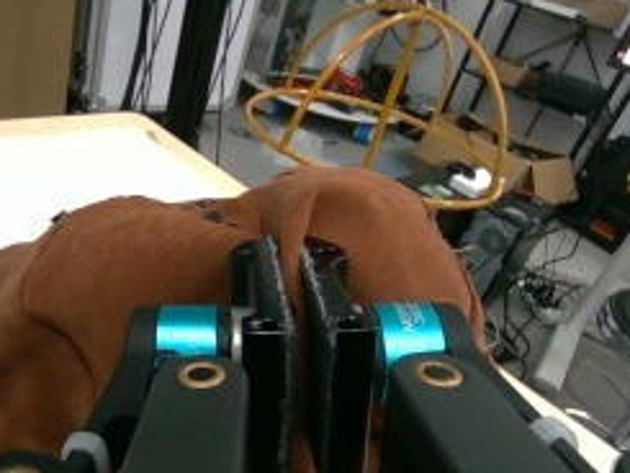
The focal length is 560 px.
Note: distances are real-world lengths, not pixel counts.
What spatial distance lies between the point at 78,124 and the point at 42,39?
1.349m

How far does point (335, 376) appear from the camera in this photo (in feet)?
0.269

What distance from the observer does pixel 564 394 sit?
164.8 centimetres

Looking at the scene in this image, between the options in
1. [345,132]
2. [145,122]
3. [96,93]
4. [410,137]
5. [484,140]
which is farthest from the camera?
[410,137]

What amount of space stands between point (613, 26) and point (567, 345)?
1.623 meters

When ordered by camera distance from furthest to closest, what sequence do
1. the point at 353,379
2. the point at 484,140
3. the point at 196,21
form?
the point at 484,140, the point at 196,21, the point at 353,379

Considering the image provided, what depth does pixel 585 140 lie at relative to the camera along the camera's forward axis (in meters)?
2.785

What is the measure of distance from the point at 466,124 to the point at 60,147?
8.331 feet

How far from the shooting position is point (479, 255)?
5.889 feet

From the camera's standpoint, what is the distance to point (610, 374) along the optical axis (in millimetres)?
1817

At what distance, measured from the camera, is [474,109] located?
335.7cm

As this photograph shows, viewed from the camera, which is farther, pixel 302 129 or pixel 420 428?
pixel 302 129

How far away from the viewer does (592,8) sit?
2.797 meters

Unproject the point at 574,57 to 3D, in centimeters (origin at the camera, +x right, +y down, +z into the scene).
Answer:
(128.3, -89.8, 307.1)

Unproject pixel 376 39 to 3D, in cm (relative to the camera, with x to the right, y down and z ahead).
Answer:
(34.7, -116.5, 344.2)

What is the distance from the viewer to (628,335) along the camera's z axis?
3.344ft

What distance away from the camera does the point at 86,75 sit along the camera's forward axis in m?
1.952

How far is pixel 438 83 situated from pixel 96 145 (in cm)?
302.2

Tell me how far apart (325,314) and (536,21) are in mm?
3463

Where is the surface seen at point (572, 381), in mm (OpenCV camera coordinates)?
(722, 418, 1713)

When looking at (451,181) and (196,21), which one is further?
(451,181)

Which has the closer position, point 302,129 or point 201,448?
point 201,448

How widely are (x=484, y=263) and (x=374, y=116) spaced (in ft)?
4.683
